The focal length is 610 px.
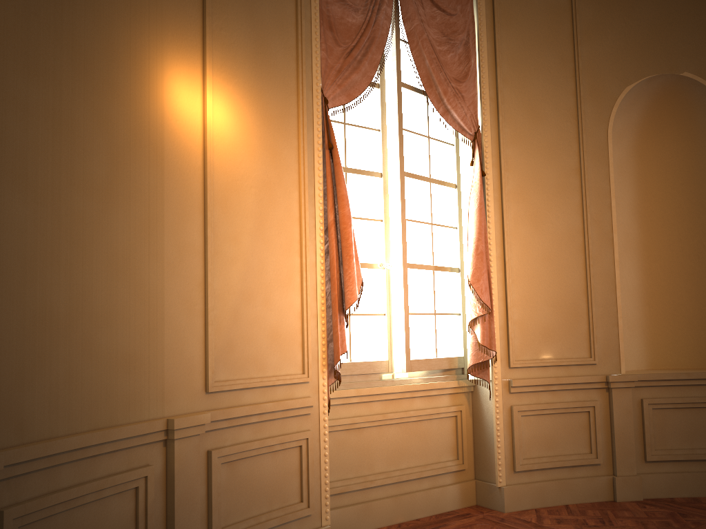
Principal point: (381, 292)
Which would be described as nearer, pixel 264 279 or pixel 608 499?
pixel 264 279

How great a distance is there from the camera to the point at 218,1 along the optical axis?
306 cm

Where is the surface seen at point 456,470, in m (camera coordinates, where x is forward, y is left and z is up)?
(4.26, -0.52, -1.24)

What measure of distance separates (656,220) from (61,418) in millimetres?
4552

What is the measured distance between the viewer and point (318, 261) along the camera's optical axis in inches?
138

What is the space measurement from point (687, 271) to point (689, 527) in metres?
2.08

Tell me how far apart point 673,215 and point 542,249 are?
1.37 meters

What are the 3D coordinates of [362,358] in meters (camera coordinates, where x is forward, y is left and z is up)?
(3.94, 0.12, -0.42)

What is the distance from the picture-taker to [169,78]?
108 inches

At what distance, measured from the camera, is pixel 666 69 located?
15.2 feet

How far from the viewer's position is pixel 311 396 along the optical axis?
3389 mm

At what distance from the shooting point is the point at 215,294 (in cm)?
291

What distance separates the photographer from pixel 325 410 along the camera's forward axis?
3440 millimetres

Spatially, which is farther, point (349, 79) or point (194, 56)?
point (349, 79)

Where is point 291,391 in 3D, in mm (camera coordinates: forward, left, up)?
(3279, 482, -531)

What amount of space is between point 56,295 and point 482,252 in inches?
107

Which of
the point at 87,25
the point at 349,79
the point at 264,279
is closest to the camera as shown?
the point at 87,25

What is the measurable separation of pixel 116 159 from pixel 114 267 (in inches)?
17.2

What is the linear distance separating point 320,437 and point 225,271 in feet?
3.59

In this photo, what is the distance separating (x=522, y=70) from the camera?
4.50m

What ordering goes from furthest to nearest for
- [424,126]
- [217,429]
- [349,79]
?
1. [424,126]
2. [349,79]
3. [217,429]

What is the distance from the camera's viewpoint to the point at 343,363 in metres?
3.83

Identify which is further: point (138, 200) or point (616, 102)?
point (616, 102)
